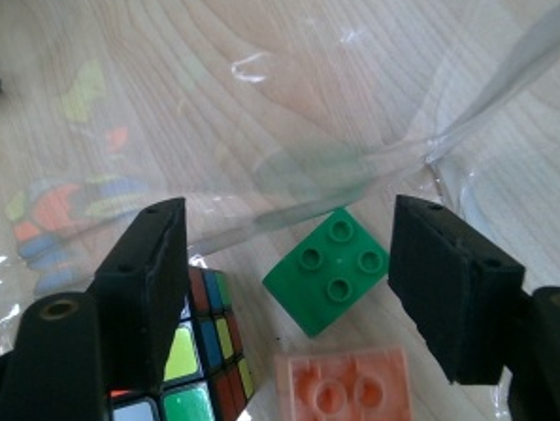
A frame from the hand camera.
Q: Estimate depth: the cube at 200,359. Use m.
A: Approximately 0.126 m.
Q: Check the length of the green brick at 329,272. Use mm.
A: Approximately 45 mm.
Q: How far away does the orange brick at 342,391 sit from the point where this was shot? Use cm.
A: Approximately 15.1 cm.
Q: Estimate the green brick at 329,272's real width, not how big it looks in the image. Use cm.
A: Approximately 3.1 cm.
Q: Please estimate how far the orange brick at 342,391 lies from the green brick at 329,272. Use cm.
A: Approximately 4.4 cm.
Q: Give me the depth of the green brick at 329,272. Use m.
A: Approximately 0.162 m.
